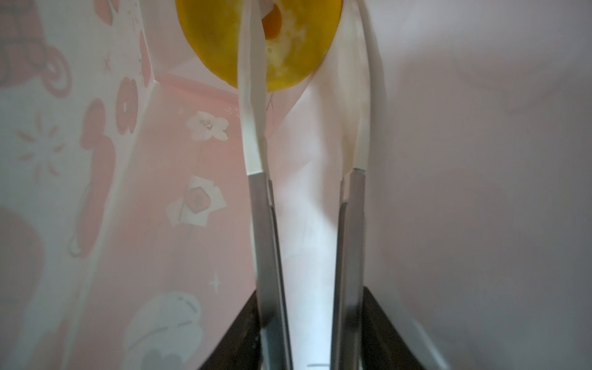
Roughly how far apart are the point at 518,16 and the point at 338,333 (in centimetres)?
11.4

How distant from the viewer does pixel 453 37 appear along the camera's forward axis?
0.075 metres

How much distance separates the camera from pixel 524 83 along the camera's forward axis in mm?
64

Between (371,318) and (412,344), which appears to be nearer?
(371,318)

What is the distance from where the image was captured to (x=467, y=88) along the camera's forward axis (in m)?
0.074

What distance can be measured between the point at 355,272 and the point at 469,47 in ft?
0.285

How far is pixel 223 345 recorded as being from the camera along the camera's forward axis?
0.204 ft

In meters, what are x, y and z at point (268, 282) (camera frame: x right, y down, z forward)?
(-0.015, 0.036, 0.078)

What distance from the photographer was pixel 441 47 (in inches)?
3.08

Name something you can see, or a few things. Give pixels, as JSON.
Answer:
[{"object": "paper bag", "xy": [96, 198]}, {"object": "yellow ring bagel", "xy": [208, 42]}]

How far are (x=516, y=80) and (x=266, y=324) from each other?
112 millimetres

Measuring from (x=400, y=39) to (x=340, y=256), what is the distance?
0.091 m

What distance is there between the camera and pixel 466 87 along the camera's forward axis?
0.074 m

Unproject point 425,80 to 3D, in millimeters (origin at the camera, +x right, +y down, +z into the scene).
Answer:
(47, -37, 84)

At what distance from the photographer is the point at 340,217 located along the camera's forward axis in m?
0.093

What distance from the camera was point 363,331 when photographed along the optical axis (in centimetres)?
8.1
